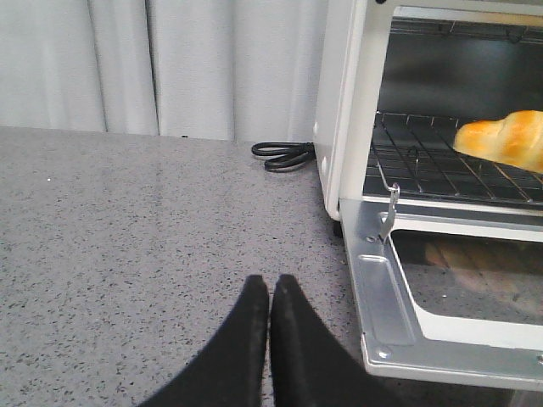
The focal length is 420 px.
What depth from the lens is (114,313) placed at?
0.860 ft

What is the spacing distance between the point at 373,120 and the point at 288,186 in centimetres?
17.8

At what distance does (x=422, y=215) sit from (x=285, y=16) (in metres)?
0.34

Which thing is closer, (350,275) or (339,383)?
(339,383)

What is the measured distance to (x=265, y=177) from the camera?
1.582 ft

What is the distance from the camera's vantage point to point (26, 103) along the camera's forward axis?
0.59 m

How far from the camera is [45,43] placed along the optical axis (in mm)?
550

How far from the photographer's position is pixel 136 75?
22.21 inches

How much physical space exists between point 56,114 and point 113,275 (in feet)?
1.27

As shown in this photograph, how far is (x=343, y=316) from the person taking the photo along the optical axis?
0.27 meters

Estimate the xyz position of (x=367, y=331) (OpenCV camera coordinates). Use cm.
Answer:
(4.7, 7.1, 20.6)

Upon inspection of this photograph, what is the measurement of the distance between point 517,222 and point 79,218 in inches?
14.05

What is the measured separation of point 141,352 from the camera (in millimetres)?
234

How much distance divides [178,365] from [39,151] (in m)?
0.40

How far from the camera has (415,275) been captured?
31.4 centimetres

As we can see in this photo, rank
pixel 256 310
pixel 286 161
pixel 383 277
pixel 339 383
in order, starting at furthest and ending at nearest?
pixel 286 161
pixel 383 277
pixel 256 310
pixel 339 383

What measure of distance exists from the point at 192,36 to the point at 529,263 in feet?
1.47

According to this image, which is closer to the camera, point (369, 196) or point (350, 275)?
point (350, 275)

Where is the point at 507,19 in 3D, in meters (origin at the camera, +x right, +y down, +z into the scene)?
(0.160, -0.113, 0.287)

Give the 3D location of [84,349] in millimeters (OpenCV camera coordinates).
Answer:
(-104, 90, 234)

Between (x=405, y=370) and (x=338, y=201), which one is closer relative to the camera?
(x=405, y=370)

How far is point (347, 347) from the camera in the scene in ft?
0.80

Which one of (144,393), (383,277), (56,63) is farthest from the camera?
(56,63)
